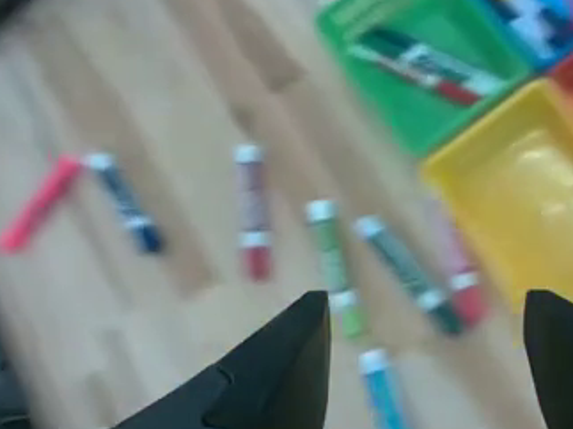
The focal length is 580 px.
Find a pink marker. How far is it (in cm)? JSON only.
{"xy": [13, 240], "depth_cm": 57.8}
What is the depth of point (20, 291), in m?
0.575
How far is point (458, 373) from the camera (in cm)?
45.2
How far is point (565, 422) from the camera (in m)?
0.089
